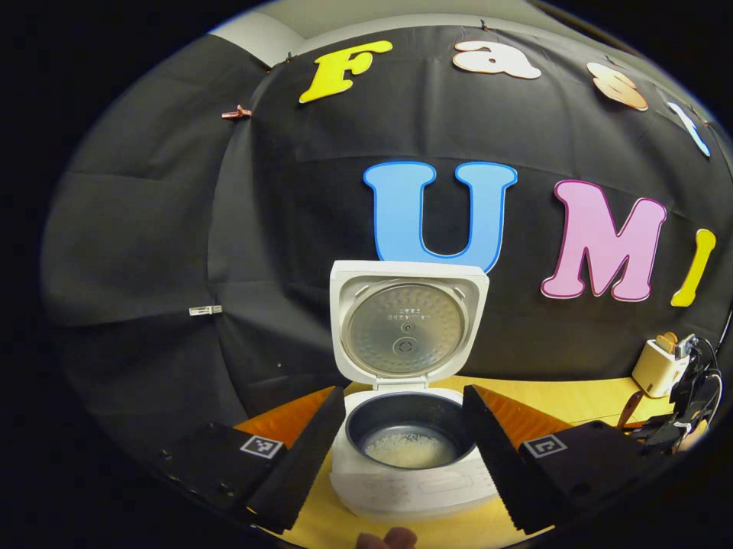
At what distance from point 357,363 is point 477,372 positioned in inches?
16.62

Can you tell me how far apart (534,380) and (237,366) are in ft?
3.054

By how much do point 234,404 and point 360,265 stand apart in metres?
0.719

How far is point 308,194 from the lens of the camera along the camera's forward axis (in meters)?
0.619

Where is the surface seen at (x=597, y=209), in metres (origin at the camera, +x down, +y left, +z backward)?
(-0.171, -0.488, -0.331)

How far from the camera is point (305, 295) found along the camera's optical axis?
72.3 centimetres

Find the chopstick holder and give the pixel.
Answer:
[660, 366]

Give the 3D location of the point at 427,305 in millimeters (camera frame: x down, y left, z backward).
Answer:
(53, -91, -359)

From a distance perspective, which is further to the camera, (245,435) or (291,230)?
(291,230)

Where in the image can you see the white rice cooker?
(415, 488)

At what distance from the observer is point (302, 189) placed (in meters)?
0.622

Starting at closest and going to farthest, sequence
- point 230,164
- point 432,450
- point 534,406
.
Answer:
1. point 432,450
2. point 534,406
3. point 230,164

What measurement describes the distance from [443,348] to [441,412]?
143 millimetres

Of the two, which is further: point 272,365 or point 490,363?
point 272,365

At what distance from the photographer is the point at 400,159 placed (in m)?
0.499

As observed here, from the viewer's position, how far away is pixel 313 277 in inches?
27.20

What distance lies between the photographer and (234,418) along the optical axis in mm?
594

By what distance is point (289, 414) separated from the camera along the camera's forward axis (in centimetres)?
10.8

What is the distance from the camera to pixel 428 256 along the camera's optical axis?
1.734 feet
